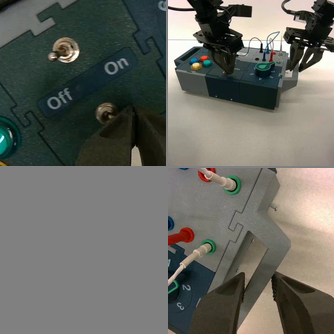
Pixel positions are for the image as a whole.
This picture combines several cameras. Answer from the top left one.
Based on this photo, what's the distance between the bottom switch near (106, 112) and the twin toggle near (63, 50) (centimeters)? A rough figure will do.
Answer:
Estimated: 5 cm.
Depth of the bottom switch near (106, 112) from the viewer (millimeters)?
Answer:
The camera is 145 mm from the bottom switch near (106, 112).
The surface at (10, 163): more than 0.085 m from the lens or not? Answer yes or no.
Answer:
Yes
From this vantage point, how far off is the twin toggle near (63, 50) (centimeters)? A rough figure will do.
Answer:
Somewhere near 14 cm.
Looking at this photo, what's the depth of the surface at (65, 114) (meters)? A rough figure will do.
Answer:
Roughly 0.15 m.
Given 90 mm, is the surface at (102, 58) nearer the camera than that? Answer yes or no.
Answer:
No
